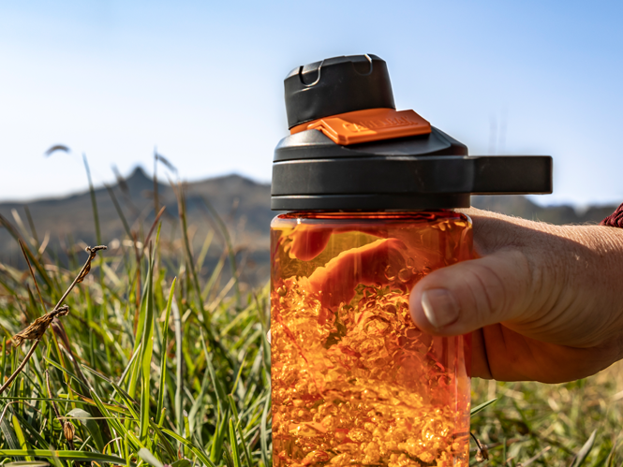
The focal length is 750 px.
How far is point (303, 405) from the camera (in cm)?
31.6
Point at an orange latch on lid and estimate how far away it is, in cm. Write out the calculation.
Position in the image: (368, 125)
Edge pixels: (289, 129), (428, 123)
Span in the image = sqrt((428 - 289)^2 + (129 - 123)^2) = 139 px
Real span ≈ 5.3 cm
Depth = focal length * real span / span in the image = 750 * 5.3 / 139 = 28.6 cm
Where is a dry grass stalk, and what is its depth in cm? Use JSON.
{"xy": [36, 338], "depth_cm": 30.9}
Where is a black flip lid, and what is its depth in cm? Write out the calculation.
Position in the image: (386, 158)
Edge pixels: (289, 127), (548, 192)
Span in the image = sqrt((548 - 289)^2 + (192 - 127)^2) = 267 px
Real span ≈ 10.0 cm
Depth = focal length * real span / span in the image = 750 * 10.0 / 267 = 28.1 cm
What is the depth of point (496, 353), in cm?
44.0
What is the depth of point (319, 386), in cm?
31.1
